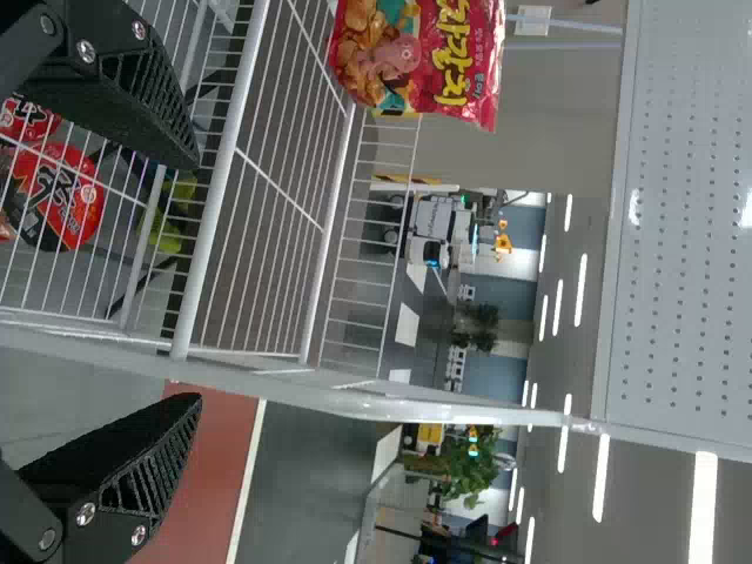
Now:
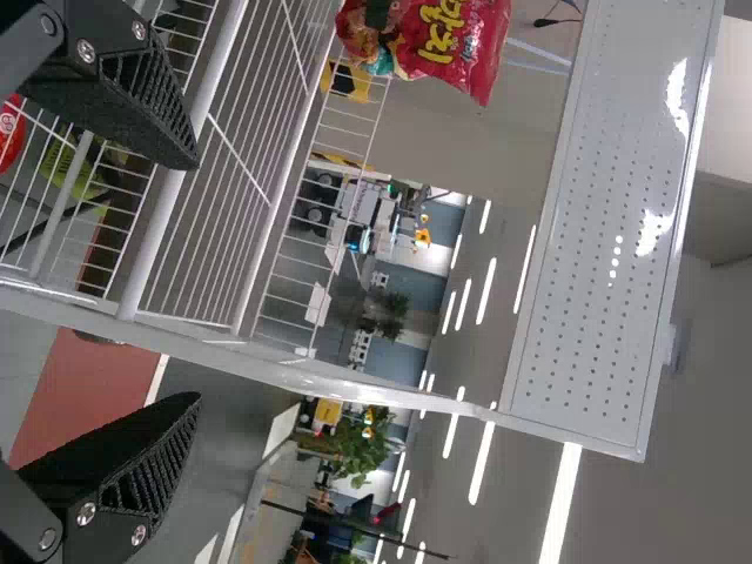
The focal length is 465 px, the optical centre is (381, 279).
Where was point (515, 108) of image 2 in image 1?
[578, 93]
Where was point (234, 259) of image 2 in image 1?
[291, 287]
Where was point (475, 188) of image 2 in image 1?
[549, 184]
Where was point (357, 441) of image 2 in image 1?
[464, 459]
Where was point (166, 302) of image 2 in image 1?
[221, 337]
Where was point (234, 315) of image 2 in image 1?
[300, 343]
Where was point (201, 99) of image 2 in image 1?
[227, 132]
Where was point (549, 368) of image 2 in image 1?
[645, 365]
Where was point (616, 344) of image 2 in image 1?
[725, 330]
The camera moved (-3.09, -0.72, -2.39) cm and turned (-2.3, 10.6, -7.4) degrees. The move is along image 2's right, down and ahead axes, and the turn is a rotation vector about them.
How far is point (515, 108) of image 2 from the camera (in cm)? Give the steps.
In image 1: (578, 93)
Lens distortion: small
Without the rotation = (578, 93) rotated by (2.3, -10.6, 7.4) degrees = (507, 104)
Parallax in x = 507 - 515 = -8 px, too small to triangulate
Depth ≈ 172.4 cm
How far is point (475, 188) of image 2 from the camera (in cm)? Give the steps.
In image 1: (549, 184)
Lens distortion: small
Without the rotation = (549, 184) rotated by (2.3, -10.6, 7.4) degrees = (469, 186)
Parallax in x = 469 - 475 = -6 px, too small to triangulate
Depth ≈ 236.8 cm
